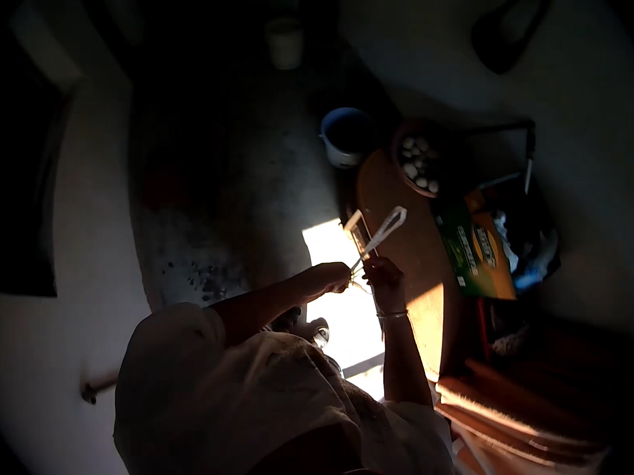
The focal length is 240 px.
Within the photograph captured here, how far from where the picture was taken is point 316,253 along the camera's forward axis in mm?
1368

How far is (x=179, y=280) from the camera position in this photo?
4.188 feet

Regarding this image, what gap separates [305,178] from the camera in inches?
55.23

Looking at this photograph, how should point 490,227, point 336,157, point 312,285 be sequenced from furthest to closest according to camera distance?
1. point 336,157
2. point 490,227
3. point 312,285

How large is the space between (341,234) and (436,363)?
842 millimetres

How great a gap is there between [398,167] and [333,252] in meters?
0.641

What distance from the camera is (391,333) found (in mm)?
403

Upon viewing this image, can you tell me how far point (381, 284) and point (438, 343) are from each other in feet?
2.069

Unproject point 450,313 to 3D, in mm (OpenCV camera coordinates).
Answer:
(530, 307, 828)

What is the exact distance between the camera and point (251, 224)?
53.47 inches

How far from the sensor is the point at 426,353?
2.620 ft

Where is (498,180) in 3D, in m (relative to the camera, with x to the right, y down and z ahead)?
(0.547, -0.167, 0.567)

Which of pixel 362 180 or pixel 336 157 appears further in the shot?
pixel 336 157

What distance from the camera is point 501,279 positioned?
563 millimetres

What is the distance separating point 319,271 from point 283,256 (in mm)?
925

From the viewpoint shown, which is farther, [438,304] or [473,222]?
[438,304]

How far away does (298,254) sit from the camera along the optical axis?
4.474ft

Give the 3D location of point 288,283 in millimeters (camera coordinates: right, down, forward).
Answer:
(-51, 82, 426)

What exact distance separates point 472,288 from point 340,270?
60.5 cm

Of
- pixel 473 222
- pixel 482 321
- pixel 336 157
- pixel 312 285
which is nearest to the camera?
pixel 312 285

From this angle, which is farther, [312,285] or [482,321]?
[482,321]

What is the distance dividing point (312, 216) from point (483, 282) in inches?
38.44

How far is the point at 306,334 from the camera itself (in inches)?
47.34
